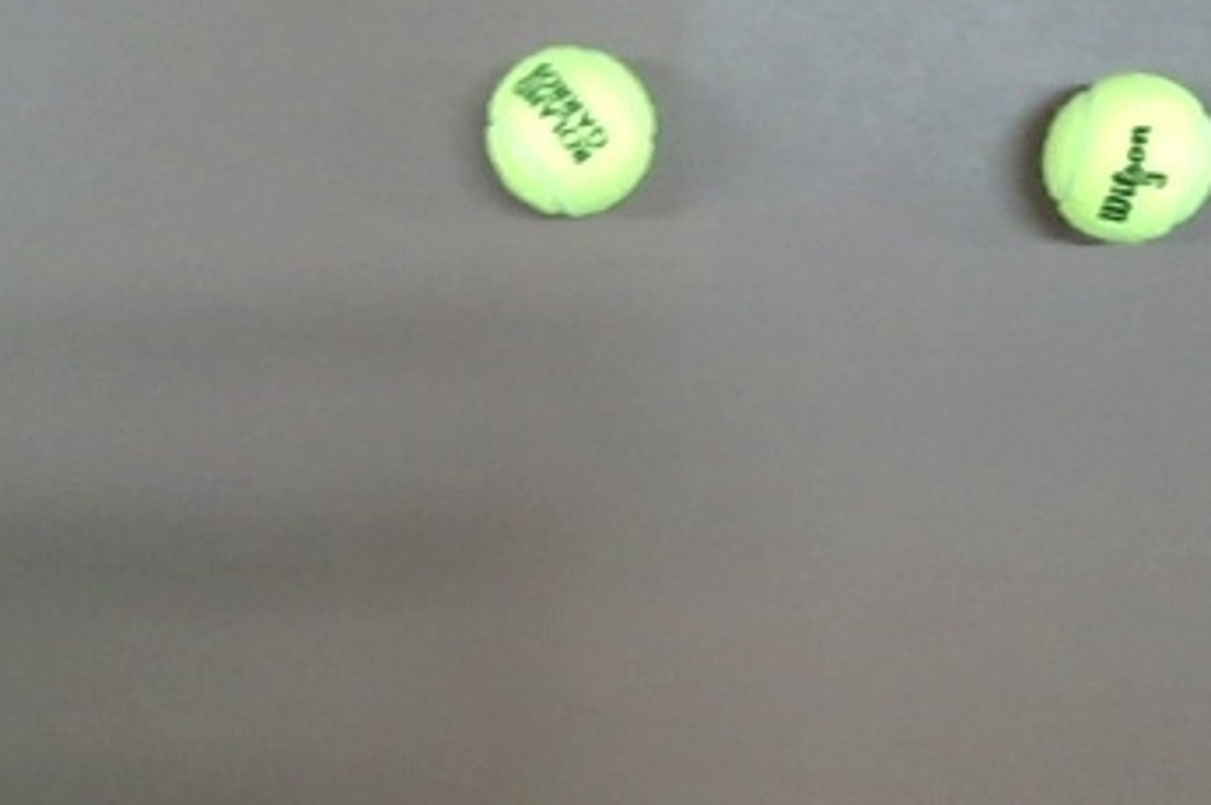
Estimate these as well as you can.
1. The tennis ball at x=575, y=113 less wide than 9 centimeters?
Yes
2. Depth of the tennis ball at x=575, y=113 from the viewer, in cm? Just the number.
53.3
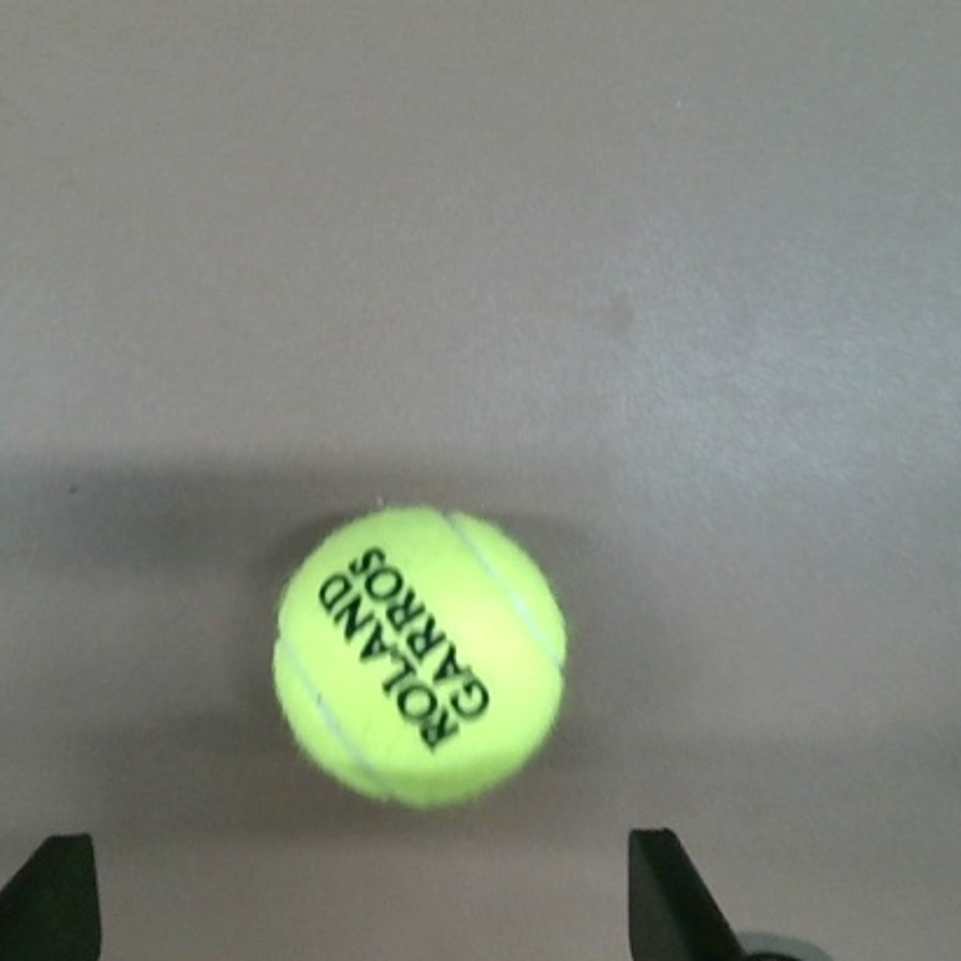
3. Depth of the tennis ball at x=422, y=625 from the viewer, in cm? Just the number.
18.8
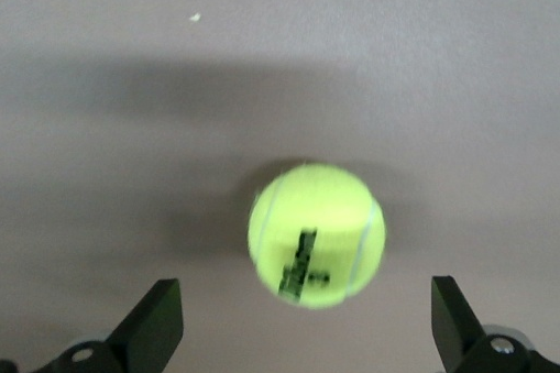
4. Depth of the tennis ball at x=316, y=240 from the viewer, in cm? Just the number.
19.0
